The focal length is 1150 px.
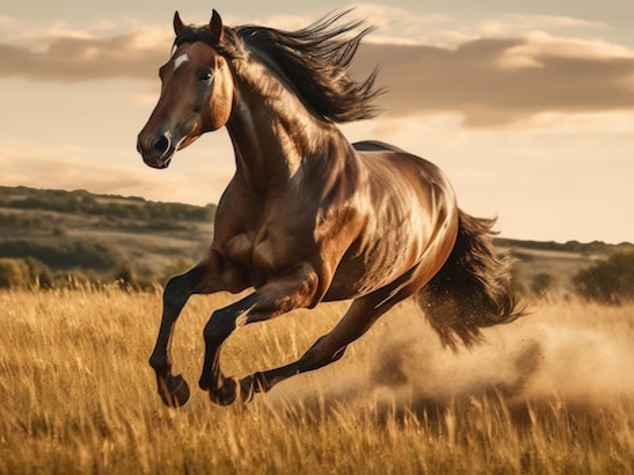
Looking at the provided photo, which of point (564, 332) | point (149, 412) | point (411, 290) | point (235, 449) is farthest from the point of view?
point (564, 332)

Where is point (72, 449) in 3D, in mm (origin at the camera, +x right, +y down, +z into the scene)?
(-1370, 1191, 6461)

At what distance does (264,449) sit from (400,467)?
754mm

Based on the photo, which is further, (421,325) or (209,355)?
(421,325)

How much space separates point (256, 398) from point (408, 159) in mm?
2237

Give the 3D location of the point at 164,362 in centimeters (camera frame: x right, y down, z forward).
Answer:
(-91, 75, 689)

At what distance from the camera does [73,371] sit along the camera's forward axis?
976 centimetres

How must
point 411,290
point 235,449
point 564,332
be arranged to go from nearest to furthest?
point 235,449, point 411,290, point 564,332

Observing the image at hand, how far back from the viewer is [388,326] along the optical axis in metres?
10.8

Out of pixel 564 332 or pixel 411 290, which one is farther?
pixel 564 332

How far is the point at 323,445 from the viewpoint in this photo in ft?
21.8

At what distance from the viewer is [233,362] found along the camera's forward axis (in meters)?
10.8

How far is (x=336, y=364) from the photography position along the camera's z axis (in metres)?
11.0

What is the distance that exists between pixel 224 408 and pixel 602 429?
111 inches

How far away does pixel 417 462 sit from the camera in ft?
20.9

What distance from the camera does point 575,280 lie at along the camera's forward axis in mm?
25563

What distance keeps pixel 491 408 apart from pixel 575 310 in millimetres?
7673

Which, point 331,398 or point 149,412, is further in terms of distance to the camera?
point 331,398

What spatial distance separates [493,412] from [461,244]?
5.16ft

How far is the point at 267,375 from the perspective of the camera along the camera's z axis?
319 inches

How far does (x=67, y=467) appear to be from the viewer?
19.6 ft

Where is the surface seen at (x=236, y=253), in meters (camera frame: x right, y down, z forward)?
(-0.49, 0.10, 7.07)

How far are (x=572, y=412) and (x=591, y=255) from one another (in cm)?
1836
